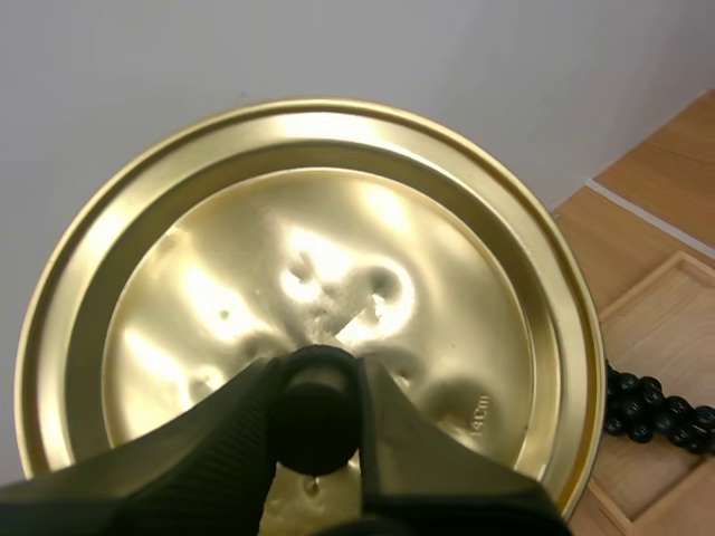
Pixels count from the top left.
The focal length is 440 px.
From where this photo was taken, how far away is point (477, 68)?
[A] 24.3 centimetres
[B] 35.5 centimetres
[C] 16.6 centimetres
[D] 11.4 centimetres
B
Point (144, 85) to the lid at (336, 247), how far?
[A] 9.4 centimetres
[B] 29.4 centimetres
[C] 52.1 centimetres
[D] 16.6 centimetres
D
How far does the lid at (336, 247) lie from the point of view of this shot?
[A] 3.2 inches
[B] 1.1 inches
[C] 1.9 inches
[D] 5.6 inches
D
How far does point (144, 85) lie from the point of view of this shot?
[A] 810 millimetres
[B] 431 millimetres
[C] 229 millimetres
C
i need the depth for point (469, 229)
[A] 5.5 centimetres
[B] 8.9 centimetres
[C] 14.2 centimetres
C
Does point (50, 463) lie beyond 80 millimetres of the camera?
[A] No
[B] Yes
B
